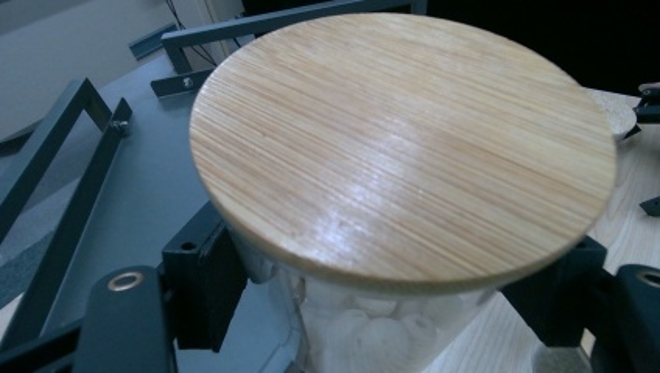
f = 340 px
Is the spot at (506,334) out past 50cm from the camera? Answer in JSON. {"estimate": false}
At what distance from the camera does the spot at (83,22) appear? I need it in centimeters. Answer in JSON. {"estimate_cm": 149.5}
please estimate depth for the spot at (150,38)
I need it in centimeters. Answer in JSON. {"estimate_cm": 158.1}
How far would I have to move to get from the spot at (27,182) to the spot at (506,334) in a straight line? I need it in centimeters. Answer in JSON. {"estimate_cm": 33.9}
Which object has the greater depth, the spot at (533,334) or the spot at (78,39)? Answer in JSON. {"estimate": "spot at (78,39)"}
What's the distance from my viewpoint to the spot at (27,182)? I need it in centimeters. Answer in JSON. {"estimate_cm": 20.2}
